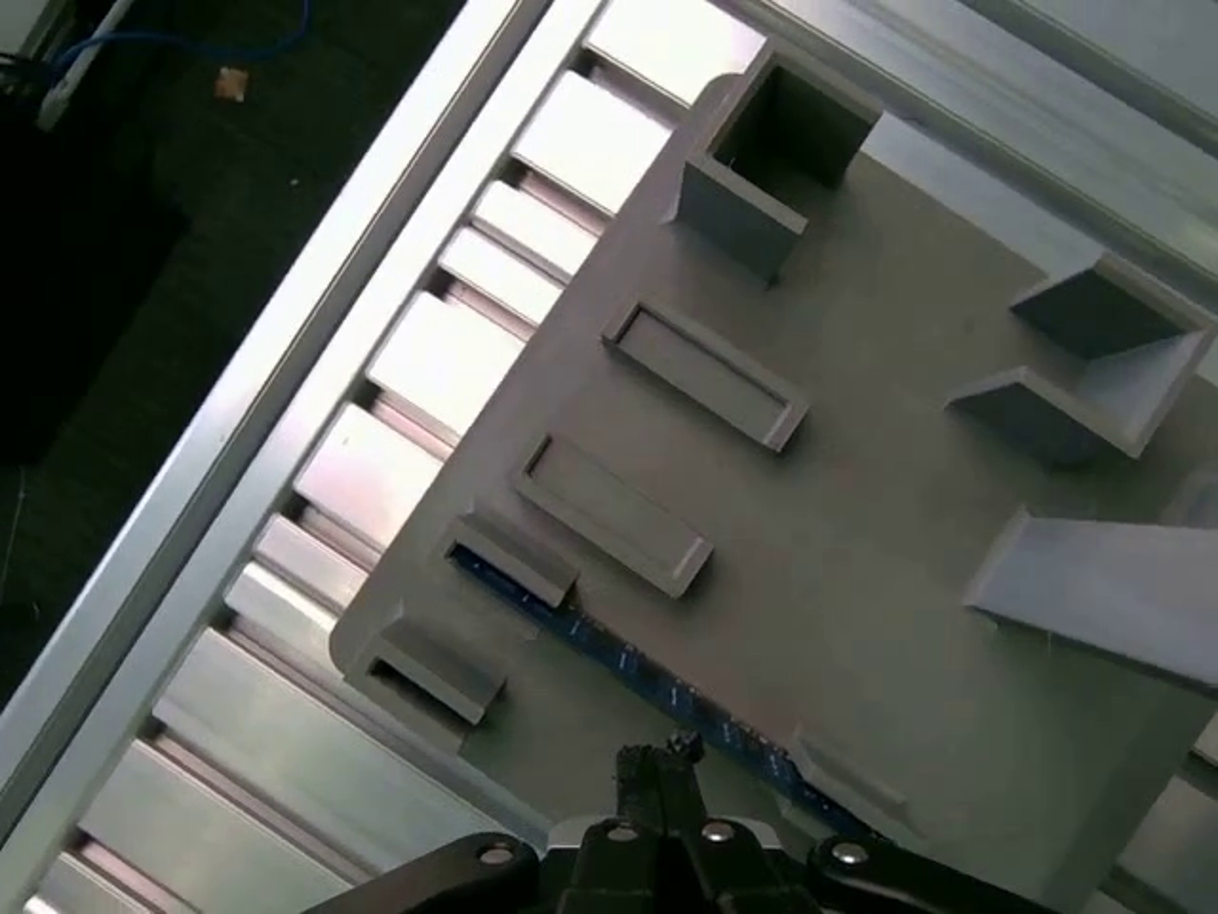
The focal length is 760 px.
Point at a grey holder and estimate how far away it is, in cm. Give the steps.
Location: (1127, 337)
Edges: (1029, 452), (1144, 274)
Span in pixels = √((1144 - 1029)² + (452 - 274)²) = 212 px
True span ≈ 5.1 cm
Depth = focal length × true span / span in pixels = 760 × 5.1 / 212 = 18.3 cm
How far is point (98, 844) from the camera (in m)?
0.225
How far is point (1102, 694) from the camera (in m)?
0.210
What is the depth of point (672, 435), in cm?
21.4
